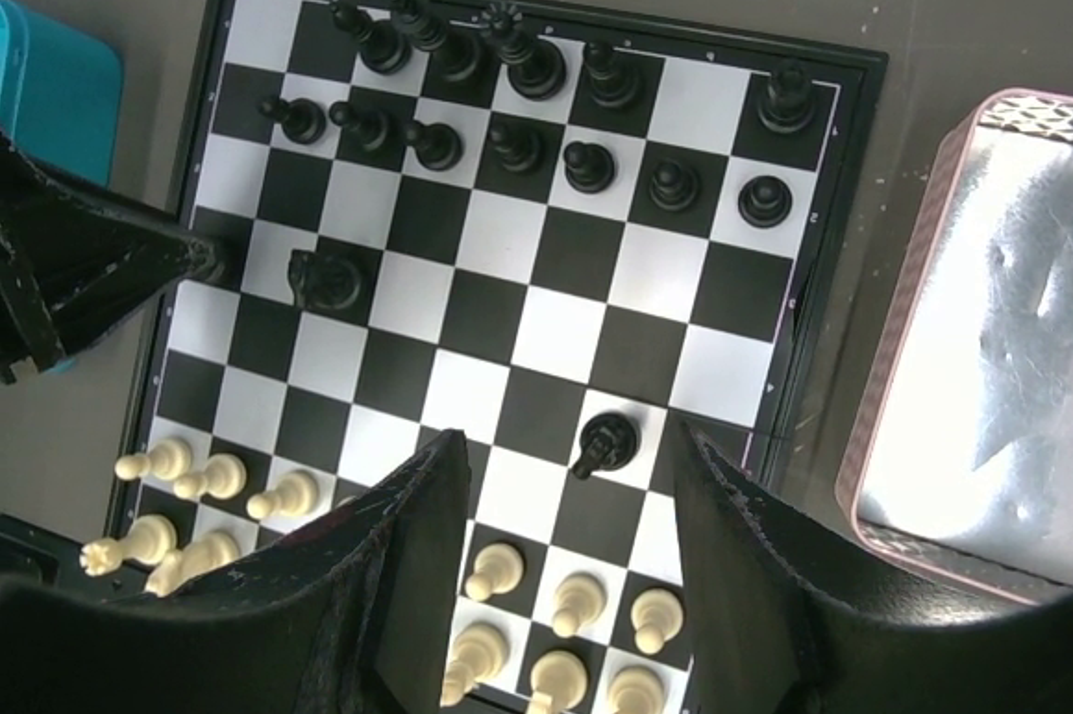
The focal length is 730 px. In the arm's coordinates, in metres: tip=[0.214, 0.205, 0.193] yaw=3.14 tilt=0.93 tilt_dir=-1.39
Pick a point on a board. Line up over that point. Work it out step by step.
Board: at (530, 306)
Spot straight below the gripper: (666, 406)
Offset right in the image ≈ -0.059 m
Offset up in the image ≈ 0.043 m
Image right, in the arm's axes = (cos(yaw), sin(yaw)) = (cos(3.14), sin(3.14)) = (-1.000, 0.002)
Image up, in the arm's axes = (-sin(yaw), cos(yaw)) = (-0.002, -1.000)
Move = offset right × image right + offset up × image up = -0.059 × (-1.000, 0.002) + 0.043 × (-0.002, -1.000) = (0.059, -0.043) m
New position = tip + move = (0.214, 0.205) + (0.059, -0.043) = (0.273, 0.162) m
Length of the move = √(0.059² + (-0.043)²) = 0.073 m
Lined up to begin with (within 0.02 m)? 0.073 ≥ 0.02, so no
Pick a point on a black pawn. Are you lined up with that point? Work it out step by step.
Black pawn: at (300, 117)
Spot straight below the gripper: (666, 406)
Offset right in the image ≈ -0.163 m
Offset up in the image ≈ 0.130 m
Image right, in the arm's axes = (cos(yaw), sin(yaw)) = (cos(3.14), sin(3.14)) = (-1.000, 0.002)
Image up, in the arm's axes = (-sin(yaw), cos(yaw)) = (-0.002, -1.000)
Move = offset right × image right + offset up × image up = -0.163 × (-1.000, 0.002) + 0.130 × (-0.002, -1.000) = (0.163, -0.130) m
New position = tip + move = (0.214, 0.205) + (0.163, -0.130) = (0.377, 0.075) m
Length of the move = √(0.163² + (-0.130)²) = 0.208 m
Lined up (within 0.02 m)? 0.208 ≥ 0.02, so no
